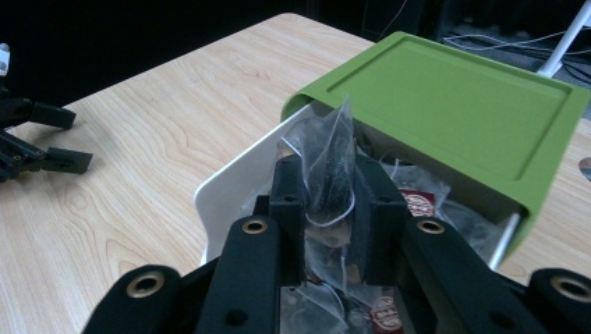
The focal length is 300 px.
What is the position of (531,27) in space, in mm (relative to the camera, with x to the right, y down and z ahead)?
(1302, -769, 1654)

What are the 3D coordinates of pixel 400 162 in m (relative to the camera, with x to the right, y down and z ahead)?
(0.062, -0.003, 0.178)

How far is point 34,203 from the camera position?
30.2 centimetres

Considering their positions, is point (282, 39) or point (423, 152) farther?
point (282, 39)

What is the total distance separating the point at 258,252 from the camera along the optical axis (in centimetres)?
6.2

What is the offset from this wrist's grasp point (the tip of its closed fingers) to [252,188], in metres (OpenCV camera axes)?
(-0.036, 0.008, 0.087)

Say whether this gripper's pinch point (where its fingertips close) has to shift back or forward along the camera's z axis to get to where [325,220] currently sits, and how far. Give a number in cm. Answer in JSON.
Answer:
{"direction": "back", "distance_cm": 2.1}

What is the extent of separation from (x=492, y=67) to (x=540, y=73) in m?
1.66

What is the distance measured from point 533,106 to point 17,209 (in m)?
0.44

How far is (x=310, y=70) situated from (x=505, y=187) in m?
0.36

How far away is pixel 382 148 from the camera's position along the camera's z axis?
0.19 metres

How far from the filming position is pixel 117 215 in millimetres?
290

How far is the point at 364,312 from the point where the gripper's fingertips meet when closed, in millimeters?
79

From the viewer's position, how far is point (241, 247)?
64 millimetres

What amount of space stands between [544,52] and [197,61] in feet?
6.30

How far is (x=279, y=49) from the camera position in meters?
0.51

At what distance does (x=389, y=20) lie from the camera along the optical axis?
1.37 metres

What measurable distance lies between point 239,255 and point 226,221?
0.453 ft

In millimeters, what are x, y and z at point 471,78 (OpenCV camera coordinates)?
(123, -61, 209)

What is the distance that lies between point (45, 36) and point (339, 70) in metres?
0.77

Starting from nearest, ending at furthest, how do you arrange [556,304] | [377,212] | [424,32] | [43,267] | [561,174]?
1. [556,304]
2. [377,212]
3. [43,267]
4. [561,174]
5. [424,32]

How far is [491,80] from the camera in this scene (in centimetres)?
20.7

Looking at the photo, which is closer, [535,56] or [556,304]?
[556,304]

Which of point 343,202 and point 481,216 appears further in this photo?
point 481,216

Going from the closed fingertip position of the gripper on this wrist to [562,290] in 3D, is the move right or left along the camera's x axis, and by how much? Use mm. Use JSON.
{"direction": "right", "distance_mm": 40}

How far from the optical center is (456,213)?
0.553 ft

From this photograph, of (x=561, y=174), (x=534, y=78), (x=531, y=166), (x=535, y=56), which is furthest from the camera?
(x=535, y=56)
